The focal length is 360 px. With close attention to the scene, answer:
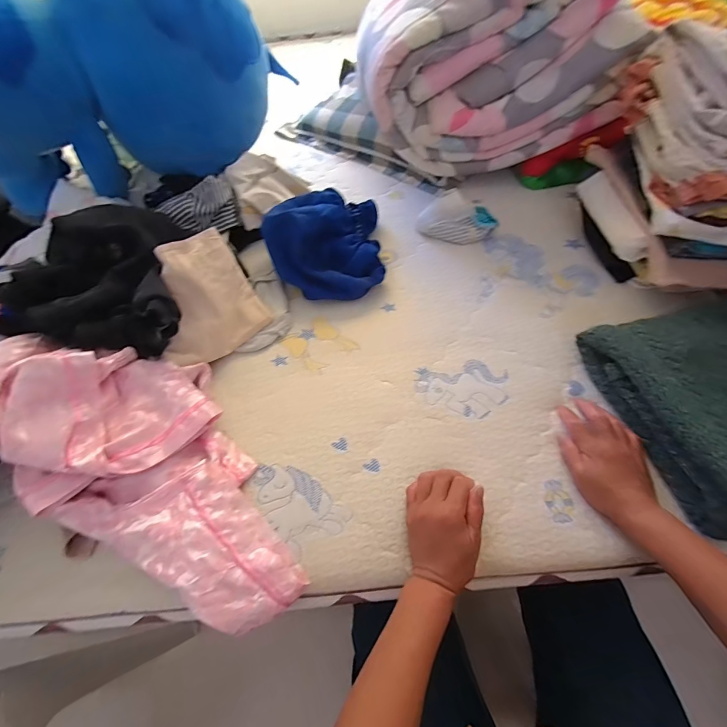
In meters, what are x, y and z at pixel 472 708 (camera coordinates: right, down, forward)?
(0.131, 0.415, 0.434)

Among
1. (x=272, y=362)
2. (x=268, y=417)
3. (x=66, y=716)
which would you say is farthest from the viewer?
(x=66, y=716)

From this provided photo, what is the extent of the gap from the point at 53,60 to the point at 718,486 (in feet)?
3.601

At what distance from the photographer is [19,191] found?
68.3cm

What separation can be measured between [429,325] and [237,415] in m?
0.341

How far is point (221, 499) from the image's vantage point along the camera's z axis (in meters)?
0.444

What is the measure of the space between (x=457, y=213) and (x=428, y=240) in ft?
0.244

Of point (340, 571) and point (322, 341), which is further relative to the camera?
point (322, 341)

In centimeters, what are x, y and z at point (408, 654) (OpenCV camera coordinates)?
(4.1, 26.8, 33.2)

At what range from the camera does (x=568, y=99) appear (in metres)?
0.711

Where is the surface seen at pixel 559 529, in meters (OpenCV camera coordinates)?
(0.234, 0.198, 0.431)

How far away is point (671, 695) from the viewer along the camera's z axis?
41.7 centimetres

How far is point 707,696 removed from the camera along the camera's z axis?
0.658 meters

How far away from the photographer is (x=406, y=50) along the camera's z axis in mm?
661

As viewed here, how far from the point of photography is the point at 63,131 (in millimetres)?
640

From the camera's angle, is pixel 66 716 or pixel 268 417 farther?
pixel 66 716

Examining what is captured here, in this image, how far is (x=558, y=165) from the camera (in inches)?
31.28

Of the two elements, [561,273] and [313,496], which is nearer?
[313,496]

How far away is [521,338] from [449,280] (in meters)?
0.167

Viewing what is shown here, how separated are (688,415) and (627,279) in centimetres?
31.2

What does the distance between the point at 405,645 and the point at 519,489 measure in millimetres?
225

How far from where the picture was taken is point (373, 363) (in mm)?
581

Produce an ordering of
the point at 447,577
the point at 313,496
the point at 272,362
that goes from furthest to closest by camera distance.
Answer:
the point at 272,362 → the point at 313,496 → the point at 447,577
